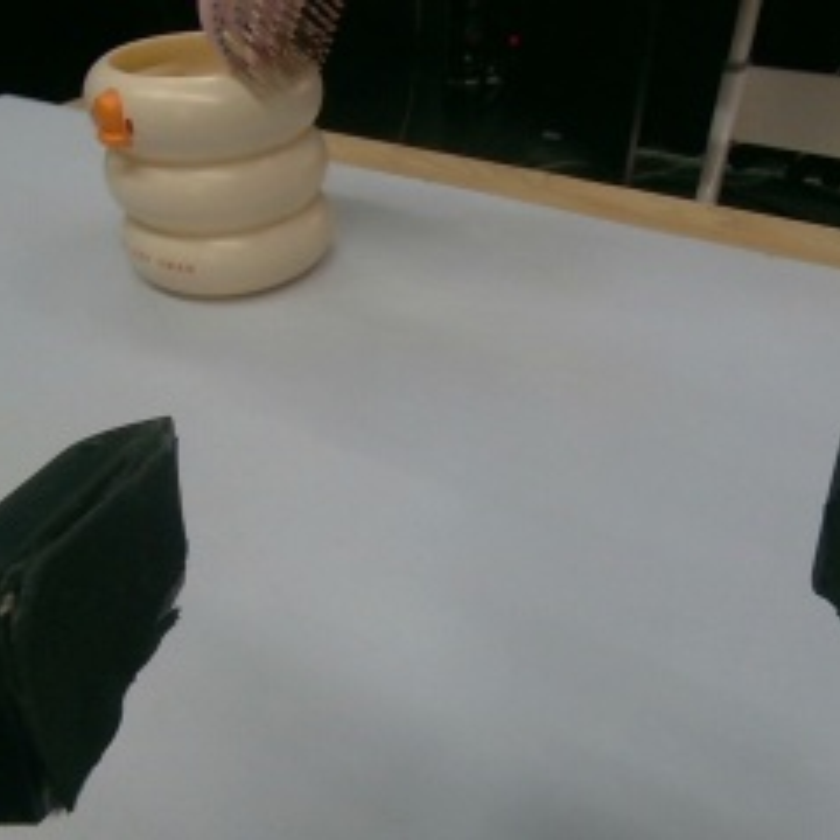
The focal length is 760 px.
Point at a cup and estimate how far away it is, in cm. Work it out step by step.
Location: (208, 166)
Opposite edges: (106, 174), (326, 152)
Size in the image = sqrt((326 - 106)^2 + (174 - 152)^2) = 221 px
Physical size: about 9.6 cm
Distance from the camera = focal length * physical size / size in the image = 760 * 9.6 / 221 = 33.0 cm
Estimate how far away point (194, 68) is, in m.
0.363
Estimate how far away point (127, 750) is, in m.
0.186
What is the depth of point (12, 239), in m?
0.410
